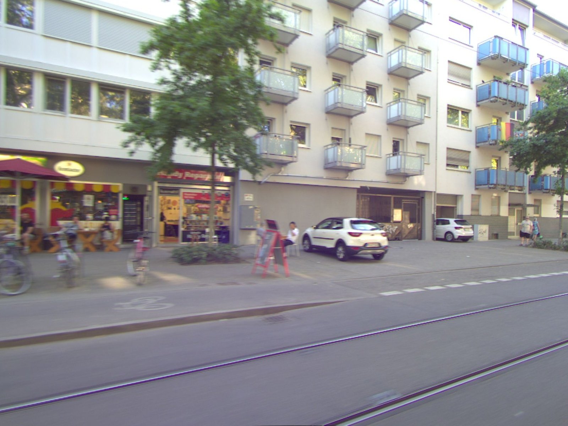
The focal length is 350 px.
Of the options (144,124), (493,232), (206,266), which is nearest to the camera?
(206,266)

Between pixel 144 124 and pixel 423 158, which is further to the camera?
pixel 423 158

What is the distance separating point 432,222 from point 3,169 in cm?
2132

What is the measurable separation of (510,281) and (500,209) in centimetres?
1965

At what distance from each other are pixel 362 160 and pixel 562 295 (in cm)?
1159

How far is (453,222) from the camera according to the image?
21.2 metres

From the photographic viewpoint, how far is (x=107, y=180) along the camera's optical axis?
14664mm

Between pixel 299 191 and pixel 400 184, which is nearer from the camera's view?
pixel 299 191

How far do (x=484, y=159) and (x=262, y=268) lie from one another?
21.4 metres

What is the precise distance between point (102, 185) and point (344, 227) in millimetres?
10000

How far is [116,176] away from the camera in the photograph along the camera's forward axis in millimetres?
14836

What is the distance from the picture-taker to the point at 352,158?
17.4 meters

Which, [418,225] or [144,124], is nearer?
[144,124]

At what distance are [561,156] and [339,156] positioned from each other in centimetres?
1144

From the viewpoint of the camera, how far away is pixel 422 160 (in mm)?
21109

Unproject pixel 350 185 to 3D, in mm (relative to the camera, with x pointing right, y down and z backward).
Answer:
(3628, -1453, -18955)

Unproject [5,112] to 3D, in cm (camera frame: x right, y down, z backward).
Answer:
(-952, -330, -1239)

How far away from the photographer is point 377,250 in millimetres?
11884

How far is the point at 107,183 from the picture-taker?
48.2ft

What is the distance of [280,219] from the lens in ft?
56.3

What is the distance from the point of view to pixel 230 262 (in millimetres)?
10535

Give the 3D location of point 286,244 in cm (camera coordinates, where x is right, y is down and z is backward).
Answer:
(8, 109, -1271)

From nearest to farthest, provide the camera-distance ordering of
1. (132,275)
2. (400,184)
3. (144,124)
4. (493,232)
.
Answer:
1. (132,275)
2. (144,124)
3. (400,184)
4. (493,232)
